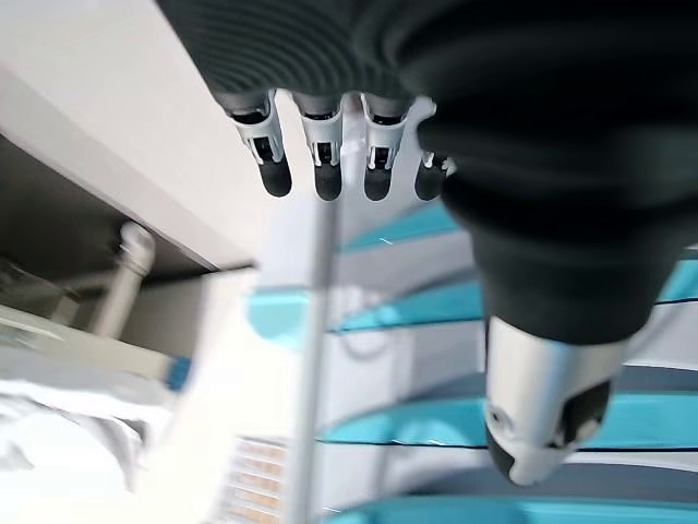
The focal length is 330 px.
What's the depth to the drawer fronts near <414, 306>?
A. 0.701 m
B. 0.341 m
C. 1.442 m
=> B
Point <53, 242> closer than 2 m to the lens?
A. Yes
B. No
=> A
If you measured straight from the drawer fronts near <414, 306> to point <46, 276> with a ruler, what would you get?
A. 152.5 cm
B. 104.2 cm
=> A
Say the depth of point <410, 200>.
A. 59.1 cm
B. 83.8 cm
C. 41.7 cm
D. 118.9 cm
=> C
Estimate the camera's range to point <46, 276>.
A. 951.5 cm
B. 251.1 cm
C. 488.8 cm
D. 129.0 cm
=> D
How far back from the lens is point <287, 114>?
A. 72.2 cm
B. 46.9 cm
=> A
